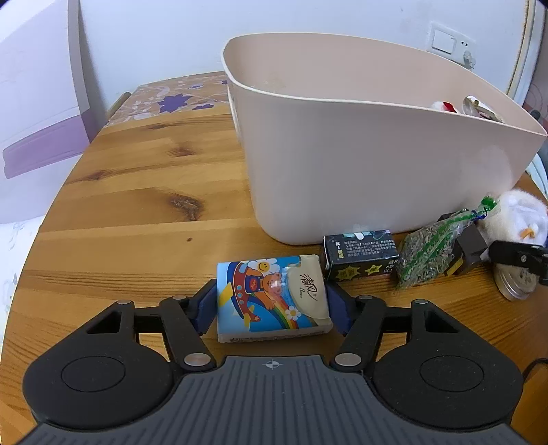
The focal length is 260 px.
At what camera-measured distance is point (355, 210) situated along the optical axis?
5.95 inches

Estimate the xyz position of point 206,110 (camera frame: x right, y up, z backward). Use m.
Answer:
(-0.096, 0.167, -0.342)

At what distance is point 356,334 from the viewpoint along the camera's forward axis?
0.240ft

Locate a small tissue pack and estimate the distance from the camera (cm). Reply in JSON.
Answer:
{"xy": [271, 294], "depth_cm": 13.5}

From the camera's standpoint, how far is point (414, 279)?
144 millimetres

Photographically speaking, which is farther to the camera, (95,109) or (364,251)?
(95,109)

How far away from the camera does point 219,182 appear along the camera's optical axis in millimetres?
238

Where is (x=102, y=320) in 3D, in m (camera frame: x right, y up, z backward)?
(-0.062, -0.035, -0.073)

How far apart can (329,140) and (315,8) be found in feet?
1.595

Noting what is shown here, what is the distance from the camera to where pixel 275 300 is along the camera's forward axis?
13.3 cm

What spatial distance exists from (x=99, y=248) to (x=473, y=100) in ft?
1.469

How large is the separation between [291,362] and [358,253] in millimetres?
112

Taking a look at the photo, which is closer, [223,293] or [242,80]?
[223,293]

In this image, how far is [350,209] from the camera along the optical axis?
15.0 centimetres

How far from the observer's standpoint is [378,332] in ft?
0.240

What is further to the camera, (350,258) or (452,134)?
(350,258)

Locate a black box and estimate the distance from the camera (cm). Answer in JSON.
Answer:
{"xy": [361, 257], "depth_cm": 15.7}

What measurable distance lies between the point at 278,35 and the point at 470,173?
224 millimetres

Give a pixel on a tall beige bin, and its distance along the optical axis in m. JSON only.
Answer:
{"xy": [360, 164], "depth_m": 0.119}

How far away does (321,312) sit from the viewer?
129 millimetres

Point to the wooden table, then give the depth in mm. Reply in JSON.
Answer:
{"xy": [137, 205], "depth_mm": 221}
